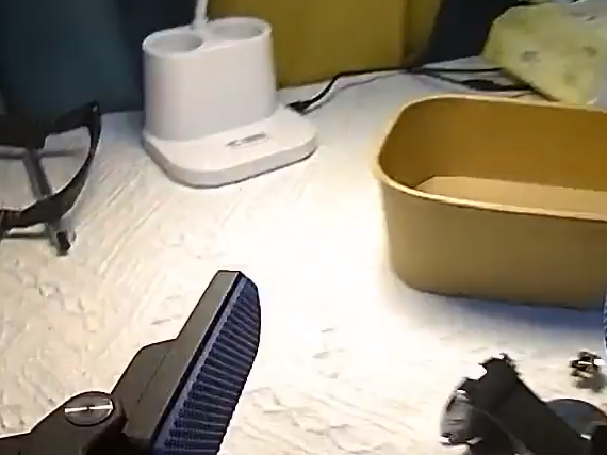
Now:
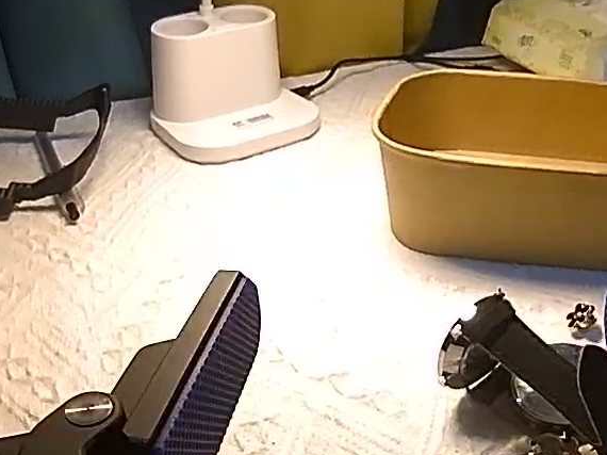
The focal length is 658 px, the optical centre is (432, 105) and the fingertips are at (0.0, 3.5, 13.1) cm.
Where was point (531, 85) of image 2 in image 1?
[537, 114]
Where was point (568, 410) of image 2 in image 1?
out of view
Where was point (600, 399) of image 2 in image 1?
out of view
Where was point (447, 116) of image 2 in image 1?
[449, 142]
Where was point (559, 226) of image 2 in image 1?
[564, 268]
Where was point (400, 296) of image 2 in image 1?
[402, 347]
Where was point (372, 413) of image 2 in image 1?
out of view
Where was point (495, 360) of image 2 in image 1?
[498, 423]
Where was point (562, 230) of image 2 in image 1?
[567, 272]
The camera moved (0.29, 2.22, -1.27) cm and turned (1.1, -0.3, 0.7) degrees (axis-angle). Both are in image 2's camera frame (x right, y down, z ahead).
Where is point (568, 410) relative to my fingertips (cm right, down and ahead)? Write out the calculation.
Match in image 1: out of view, so can't triangulate
Depth by eye ≈ 18.2 cm
Right of the camera ≈ 4.1 cm
Down from the camera ≈ 9.3 cm
Offset = (right, down, depth) − fingertips = (4.1, 9.3, 18.2) − (0.0, 3.5, 13.1) = (4.1, 5.8, 5.1) cm
Would closing now pinch that exact spot? no
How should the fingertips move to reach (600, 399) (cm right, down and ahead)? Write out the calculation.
Match in image 1: out of view, so can't triangulate
Depth by eye ≈ 17.2 cm
Right of the camera ≈ 4.8 cm
Down from the camera ≈ 8.5 cm
Offset = (right, down, depth) − fingertips = (4.8, 8.5, 17.2) − (0.0, 3.5, 13.1) = (4.8, 5.0, 4.1) cm
Would closing now pinch that exact spot? no
